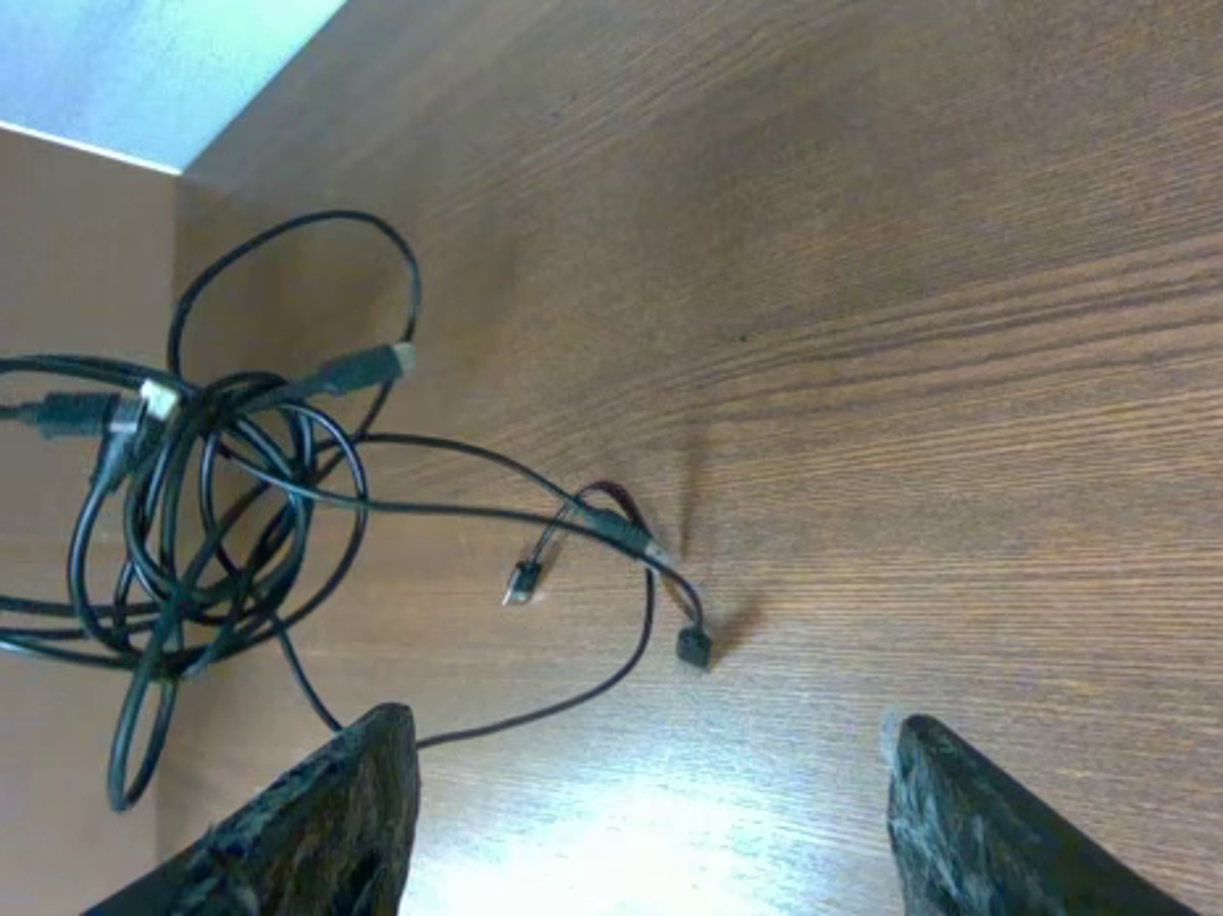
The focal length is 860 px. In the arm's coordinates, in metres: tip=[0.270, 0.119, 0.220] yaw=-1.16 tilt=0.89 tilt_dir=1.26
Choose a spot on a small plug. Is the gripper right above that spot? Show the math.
Small plug: pixel (524, 577)
Spot straight below the gripper: (1174, 618)
Offset right in the image: about -0.321 m
Offset up in the image: about 0.002 m
Image right, in the arm's axes = (cos(yaw), sin(yaw)) = (cos(-1.16), sin(-1.16)) = (0.399, -0.917)
Image up, in the arm's axes = (-sin(yaw), cos(yaw)) = (0.917, 0.399)
Move = offset right * image right + offset up * image up = -0.321 * (0.399, -0.917) + 0.002 * (0.917, 0.399) = (-0.126, 0.295) m
New position = tip + move = (0.270, 0.119) + (-0.126, 0.295) = (0.144, 0.414) m
Distance to move = sqrt((-0.126)^2 + 0.295^2) = 0.321 m
Lined up (within 0.02 m)? 0.321 >= 0.02, so no
